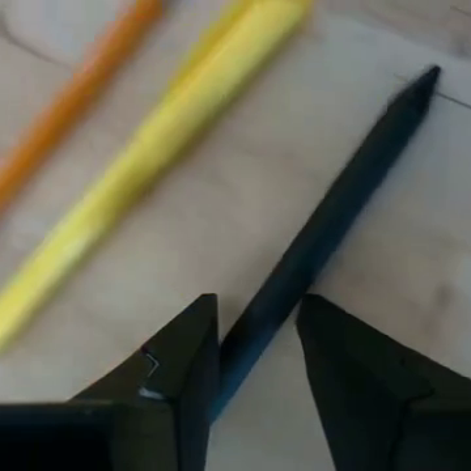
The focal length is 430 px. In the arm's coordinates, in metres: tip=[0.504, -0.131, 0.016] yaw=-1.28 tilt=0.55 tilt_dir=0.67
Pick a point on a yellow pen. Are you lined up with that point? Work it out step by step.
Yellow pen: pixel (247, 34)
Going straight down, the gripper lands at: (262, 313)
Offset right in the picture ≈ -0.001 m
Offset up in the picture ≈ 0.069 m
Picture right, in the arm's axes = (cos(yaw), sin(yaw)) = (cos(-1.28), sin(-1.28)) = (0.287, -0.958)
Picture up, in the arm's axes = (-sin(yaw), cos(yaw)) = (0.958, 0.287)
Move = offset right × picture right + offset up × picture up = -0.001 × (0.287, -0.958) + 0.069 × (0.958, 0.287) = (0.066, 0.021) m
Goal = tip + move = (0.504, -0.131) + (0.066, 0.021) = (0.570, -0.110) m
Length of the move = √(0.066² + 0.021²) = 0.069 m
Lined up (within 0.02 m)? 0.069 ≥ 0.02, so no
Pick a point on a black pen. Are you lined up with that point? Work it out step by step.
Black pen: pixel (288, 283)
Going straight down, the gripper lands at: (262, 313)
Offset right in the picture ≈ 0.007 m
Offset up in the picture ≈ 0.007 m
Picture right, in the arm's axes = (cos(yaw), sin(yaw)) = (cos(-1.28), sin(-1.28)) = (0.287, -0.958)
Picture up, in the arm's axes = (-sin(yaw), cos(yaw)) = (0.958, 0.287)
Move = offset right × picture right + offset up × picture up = 0.007 × (0.287, -0.958) + 0.007 × (0.958, 0.287) = (0.009, -0.005) m
Goal = tip + move = (0.504, -0.131) + (0.009, -0.005) = (0.513, -0.136) m
Length of the move = √(0.009² + (-0.005)²) = 0.010 m
Lined up (within 0.02 m)? 0.010 < 0.02, so yes
